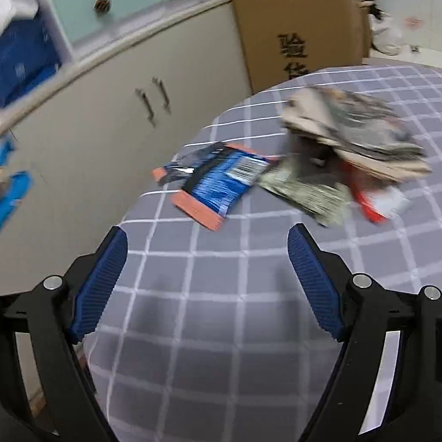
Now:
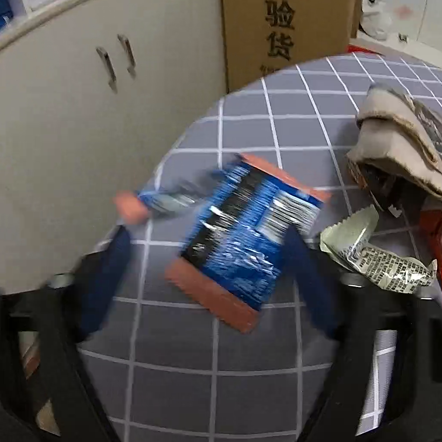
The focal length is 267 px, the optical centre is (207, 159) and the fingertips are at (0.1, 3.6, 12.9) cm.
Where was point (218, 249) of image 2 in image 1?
[200, 182]
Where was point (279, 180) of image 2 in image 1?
[243, 151]
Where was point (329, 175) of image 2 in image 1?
[281, 148]
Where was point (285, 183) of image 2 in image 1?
[247, 152]
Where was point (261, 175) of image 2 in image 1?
[232, 149]
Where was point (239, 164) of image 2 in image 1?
[220, 146]
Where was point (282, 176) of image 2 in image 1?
[247, 149]
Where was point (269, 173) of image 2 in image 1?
[237, 148]
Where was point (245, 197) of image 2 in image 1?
[220, 159]
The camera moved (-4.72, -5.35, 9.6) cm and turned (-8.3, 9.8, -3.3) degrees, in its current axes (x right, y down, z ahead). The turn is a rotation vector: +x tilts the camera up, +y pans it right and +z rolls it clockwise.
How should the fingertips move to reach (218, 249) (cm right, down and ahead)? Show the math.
In image 1: (200, 182)
Lens distortion: small
Without the rotation = (200, 182) rotated by (8.3, -9.8, 3.3) degrees = (153, 141)
Shift in y = 141 - 249 = -108 px
Pixels from centre = 141 - 159 = -18 px
Depth = (focal length × move down - pixels from centre × move ahead) / shift = (267 × (-5.35) - (-18) × 9.6) / (-108) = (-1428.45 - (-172.8)) / (-108) = -1255.65 / (-108) = 11.6 cm
Right of the camera ≈ 0.5 cm
Down from the camera ≈ 4.1 cm
From the fingertips = (right, down, depth) - fingertips = (0.5, 4.1, 11.6) - (0.1, 3.6, 12.9) = (0.4, 0.5, -1.3) cm
Would closing now pinch that exact spot? yes
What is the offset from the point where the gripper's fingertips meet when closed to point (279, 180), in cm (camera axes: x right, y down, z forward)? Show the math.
In image 1: (243, 151)
Lens distortion: small
Without the rotation = (243, 151) rotated by (8.3, -9.8, 3.3) degrees = (199, 113)
Shift in x = 199 - 279 = -80 px
Pixels from centre = 199 - 207 = -8 px
Depth = (focal length × move right - pixels from centre × move ahead) / shift = (267 × (-4.72) - (-8) × 9.6) / (-80) = (-1260.24 - (-76.8)) / (-80) = -1183.44 / (-80) = 14.8 cm
Right of the camera = (x - centre x) × depth / focal length = (279 - 207) × 14.8 / 267 = 4.0 cm
Down from the camera = (y - centre y) × depth / focal length = (180 - 159) × 14.8 / 267 = 1.2 cm
From the fingertips = (right, down, depth) - fingertips = (4.0, 1.2, 14.8) - (0.1, 3.6, 12.9) = (3.9, -2.4, 1.9) cm
Would closing now pinch that exact spot? no
